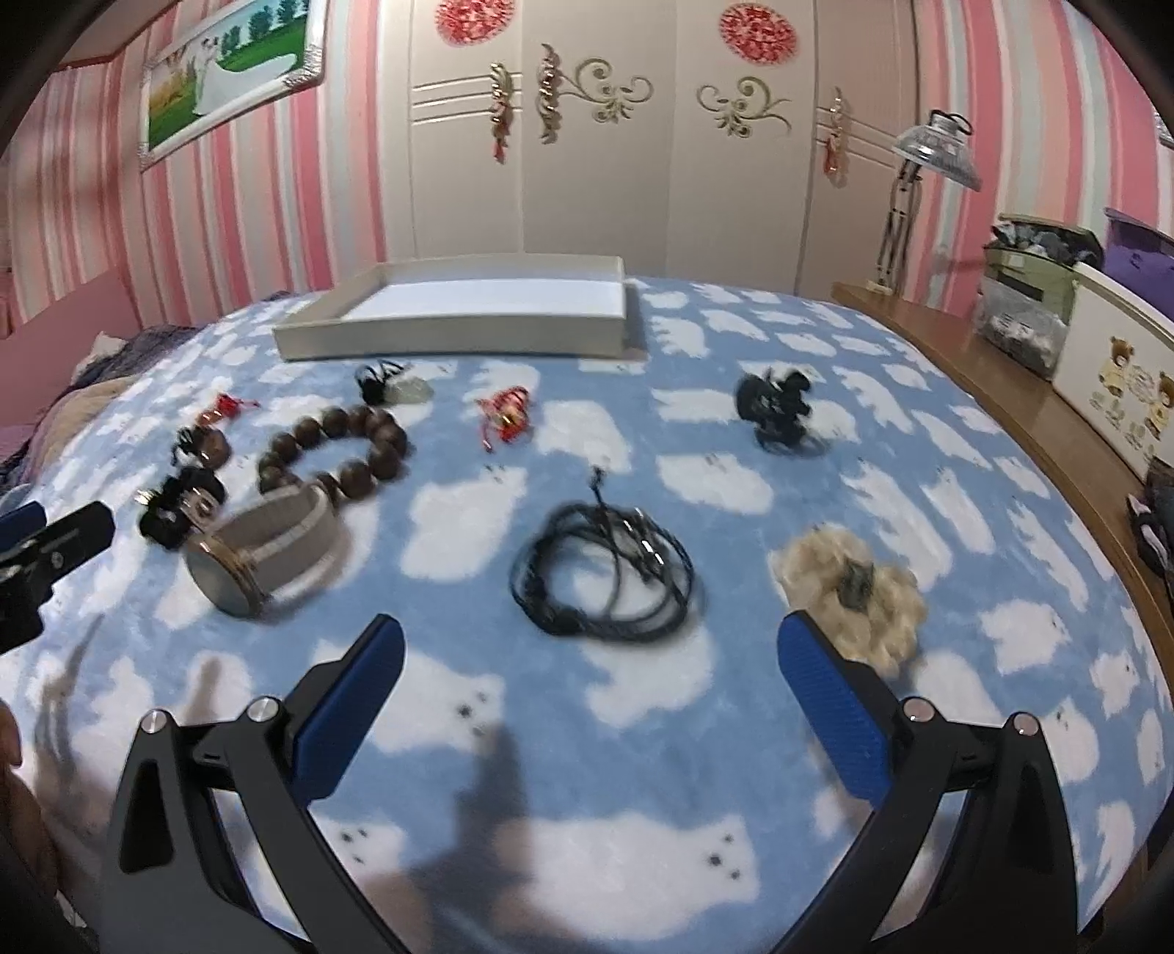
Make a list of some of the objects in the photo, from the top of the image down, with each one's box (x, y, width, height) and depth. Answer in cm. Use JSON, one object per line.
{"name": "white shallow box", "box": [273, 254, 353, 106], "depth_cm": 45.2}
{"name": "black hair tie", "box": [355, 360, 52, 46], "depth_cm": 27.6}
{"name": "black hair tie", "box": [735, 371, 77, 80], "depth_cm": 24.3}
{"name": "brown bead bracelet", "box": [258, 404, 150, 101], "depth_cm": 20.5}
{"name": "black cord bracelet", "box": [510, 467, 185, 177], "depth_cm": 19.3}
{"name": "wristwatch", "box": [185, 482, 155, 136], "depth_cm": 13.9}
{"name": "beige fluffy scrunchie", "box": [768, 525, 159, 153], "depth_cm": 15.3}

